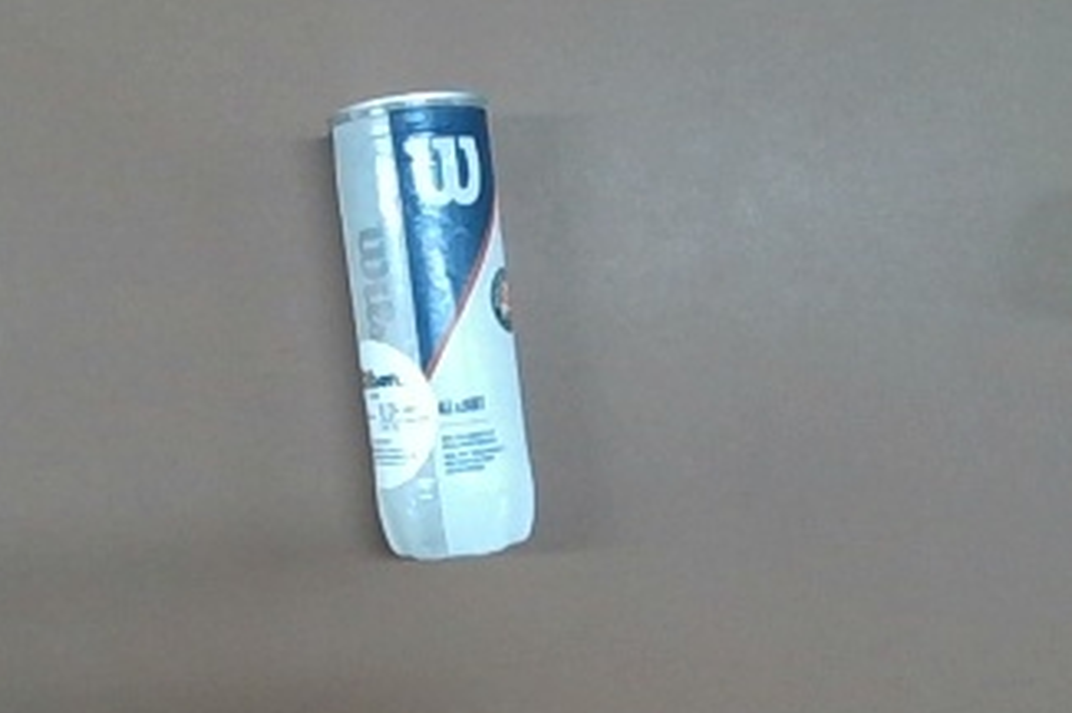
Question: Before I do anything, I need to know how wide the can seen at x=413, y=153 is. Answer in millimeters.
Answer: about 70 mm

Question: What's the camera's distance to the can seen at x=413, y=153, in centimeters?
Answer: about 56 cm

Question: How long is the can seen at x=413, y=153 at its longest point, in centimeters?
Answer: about 21 cm

